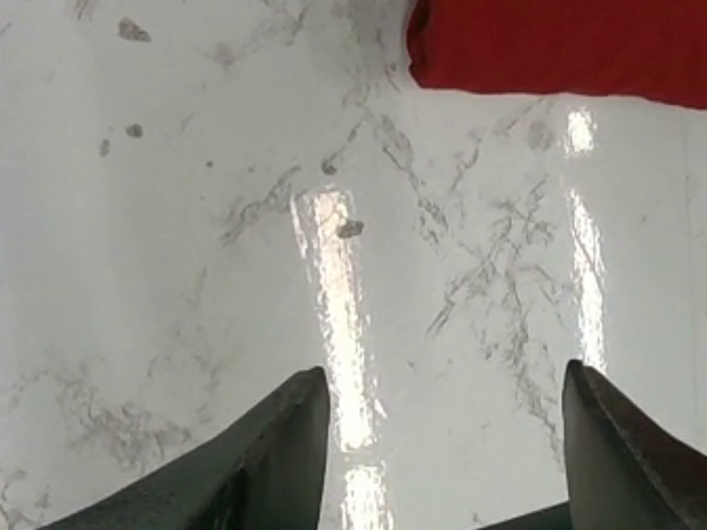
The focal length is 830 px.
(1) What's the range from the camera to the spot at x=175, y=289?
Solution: 307 millimeters
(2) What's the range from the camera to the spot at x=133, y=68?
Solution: 295 millimeters
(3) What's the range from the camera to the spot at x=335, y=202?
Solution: 323 millimeters
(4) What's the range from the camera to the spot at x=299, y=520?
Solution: 120 millimeters
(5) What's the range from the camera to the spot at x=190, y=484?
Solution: 93 millimeters
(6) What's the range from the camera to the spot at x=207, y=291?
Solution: 311 millimeters
